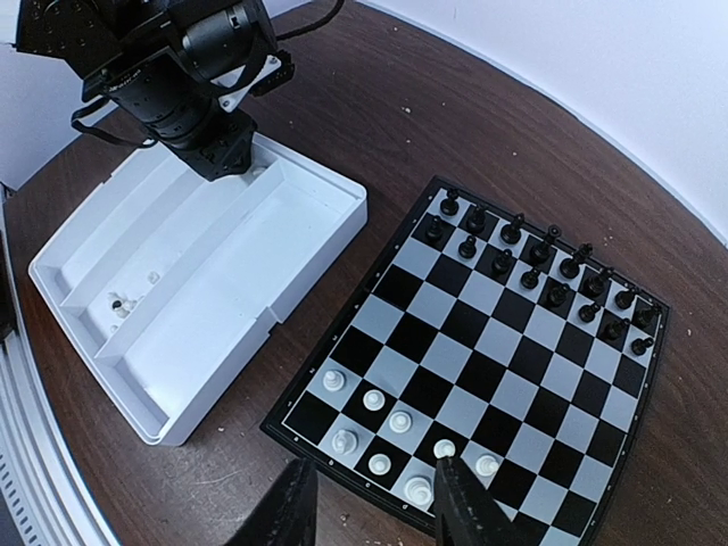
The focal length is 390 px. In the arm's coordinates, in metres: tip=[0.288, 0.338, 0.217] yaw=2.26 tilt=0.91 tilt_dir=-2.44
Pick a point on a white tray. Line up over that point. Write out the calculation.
White tray: pixel (211, 264)
Spot straight below the gripper: (380, 468)
Error right in the picture ≈ -0.158 m
Error up in the picture ≈ 0.178 m
Picture right, in the arm's axes = (cos(yaw), sin(yaw)) = (cos(2.26), sin(2.26)) = (-0.636, 0.772)
Picture up, in the arm's axes = (-sin(yaw), cos(yaw)) = (-0.772, -0.636)
Move = error right × picture right + error up × picture up = -0.158 × (-0.636, 0.772) + 0.178 × (-0.772, -0.636) = (-0.037, -0.235) m
Goal = tip + move = (0.288, 0.338) + (-0.037, -0.235) = (0.251, 0.103) m
Distance to move = √((-0.037)² + (-0.235)²) = 0.238 m
Lined up to begin with (within 0.02 m)? 0.238 ≥ 0.02, so no
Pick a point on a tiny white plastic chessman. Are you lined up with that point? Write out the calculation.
Tiny white plastic chessman: pixel (400, 421)
Spot straight below the gripper: (380, 468)
Error right in the picture ≈ 0.016 m
Error up in the picture ≈ 0.035 m
Picture right, in the arm's axes = (cos(yaw), sin(yaw)) = (cos(2.26), sin(2.26)) = (-0.636, 0.772)
Picture up, in the arm's axes = (-sin(yaw), cos(yaw)) = (-0.772, -0.636)
Move = error right × picture right + error up × picture up = 0.016 × (-0.636, 0.772) + 0.035 × (-0.772, -0.636) = (-0.037, -0.010) m
Goal = tip + move = (0.288, 0.338) + (-0.037, -0.010) = (0.251, 0.328) m
Distance to move = √((-0.037)² + (-0.010)²) = 0.038 m
Lined up (within 0.02 m)? 0.038 ≥ 0.02, so no
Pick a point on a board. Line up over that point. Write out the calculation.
Board: pixel (498, 372)
Spot straight below the gripper: (380, 468)
Error right in the picture ≈ 0.095 m
Error up in the picture ≈ 0.070 m
Picture right, in the arm's axes = (cos(yaw), sin(yaw)) = (cos(2.26), sin(2.26)) = (-0.636, 0.772)
Picture up, in the arm's axes = (-sin(yaw), cos(yaw)) = (-0.772, -0.636)
Move = error right × picture right + error up × picture up = 0.095 × (-0.636, 0.772) + 0.070 × (-0.772, -0.636) = (-0.114, 0.029) m
Goal = tip + move = (0.288, 0.338) + (-0.114, 0.029) = (0.174, 0.367) m
Distance to move = √((-0.114)² + 0.029²) = 0.118 m
Lined up to begin with (within 0.02 m)? 0.118 ≥ 0.02, so no
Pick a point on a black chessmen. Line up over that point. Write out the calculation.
Black chessmen: pixel (570, 267)
Spot straight below the gripper: (380, 468)
Error right in the picture ≈ 0.176 m
Error up in the picture ≈ 0.157 m
Picture right, in the arm's axes = (cos(yaw), sin(yaw)) = (cos(2.26), sin(2.26)) = (-0.636, 0.772)
Picture up, in the arm's axes = (-sin(yaw), cos(yaw)) = (-0.772, -0.636)
Move = error right × picture right + error up × picture up = 0.176 × (-0.636, 0.772) + 0.157 × (-0.772, -0.636) = (-0.233, 0.036) m
Goal = tip + move = (0.288, 0.338) + (-0.233, 0.036) = (0.055, 0.374) m
Distance to move = √((-0.233)² + 0.036²) = 0.236 m
Lined up to begin with (within 0.02 m)? 0.236 ≥ 0.02, so no
